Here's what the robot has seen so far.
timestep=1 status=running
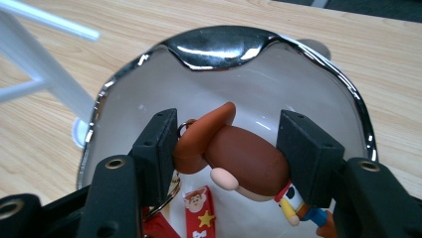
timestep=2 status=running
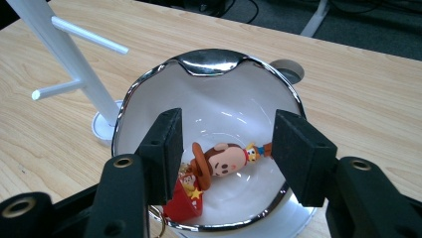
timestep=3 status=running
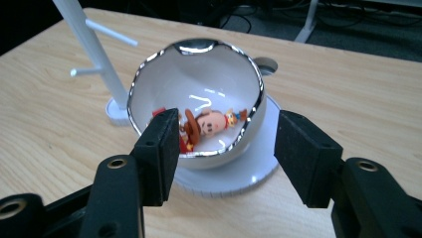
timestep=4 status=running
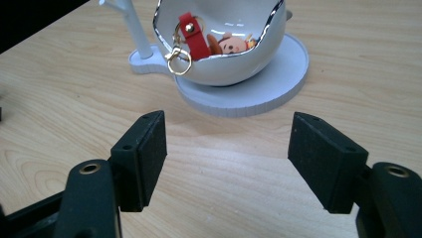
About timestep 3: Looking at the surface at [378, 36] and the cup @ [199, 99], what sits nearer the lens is the cup @ [199, 99].
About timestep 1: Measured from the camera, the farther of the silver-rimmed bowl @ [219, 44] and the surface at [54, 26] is the surface at [54, 26].
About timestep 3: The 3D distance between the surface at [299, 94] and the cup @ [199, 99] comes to 14.8 cm.
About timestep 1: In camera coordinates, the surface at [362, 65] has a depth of 21.9 cm.
